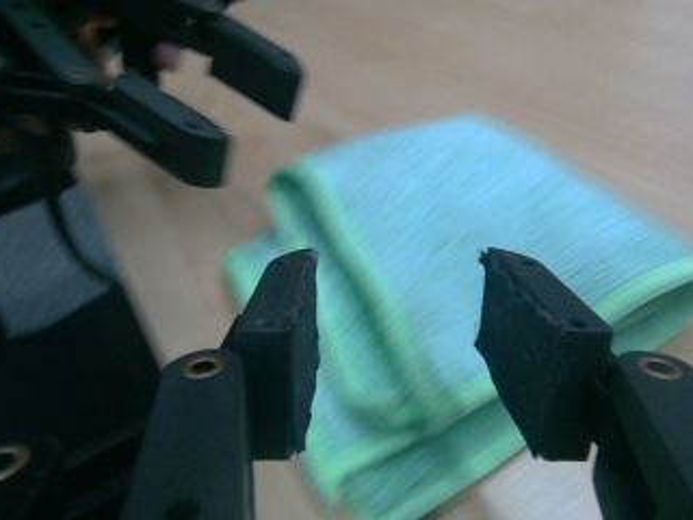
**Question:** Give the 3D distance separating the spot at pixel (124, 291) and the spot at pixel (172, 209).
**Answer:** About 5.4 centimeters apart.

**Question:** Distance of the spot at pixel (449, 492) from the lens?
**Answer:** Close to 12.7 centimeters.

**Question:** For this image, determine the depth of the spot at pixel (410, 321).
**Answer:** Close to 15.4 centimeters.

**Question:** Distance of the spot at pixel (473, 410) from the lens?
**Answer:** About 13.8 centimeters from the camera.

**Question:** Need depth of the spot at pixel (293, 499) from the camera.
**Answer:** It's about 13.5 centimeters away.

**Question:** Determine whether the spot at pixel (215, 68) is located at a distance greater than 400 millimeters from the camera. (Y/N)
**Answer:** N

